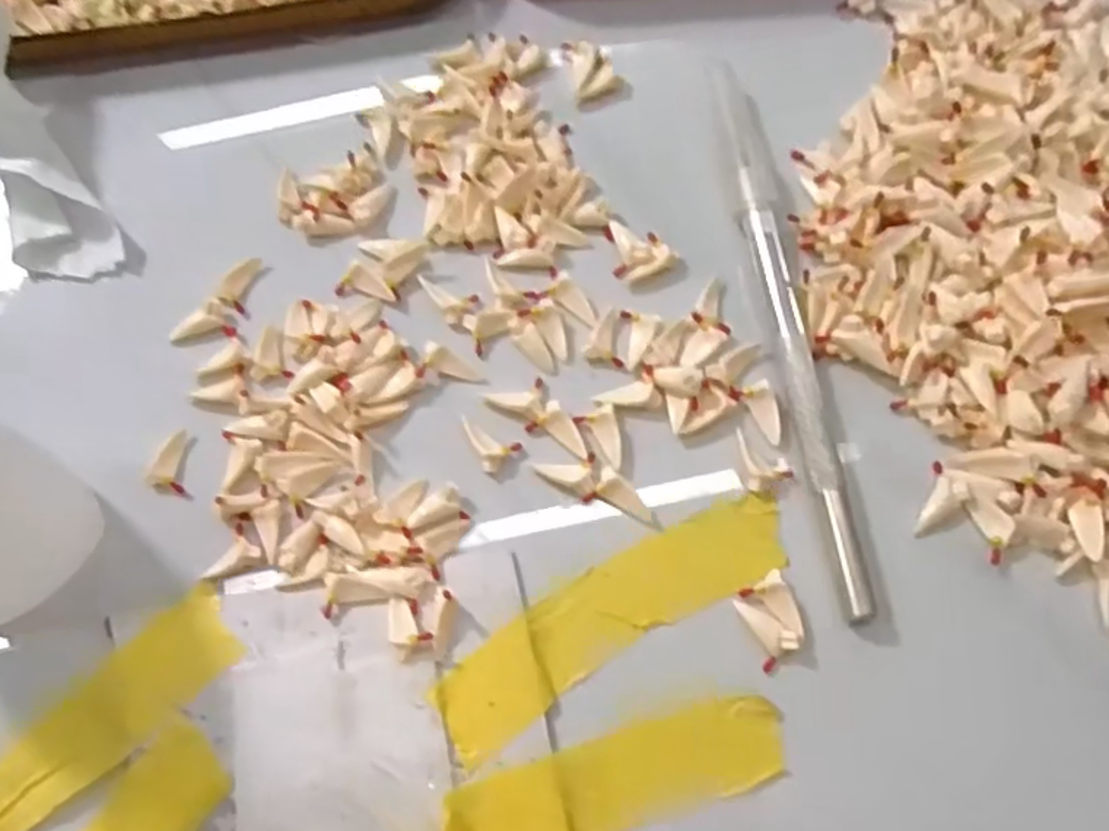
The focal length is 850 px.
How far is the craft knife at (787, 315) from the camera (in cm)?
21.2
